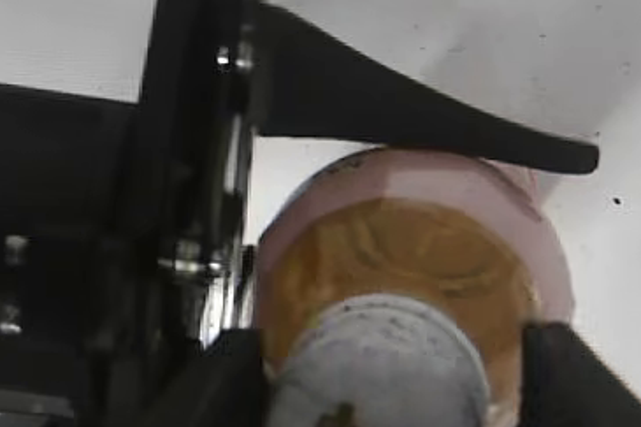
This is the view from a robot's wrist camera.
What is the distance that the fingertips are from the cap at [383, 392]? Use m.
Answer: Looks like 0.014 m.
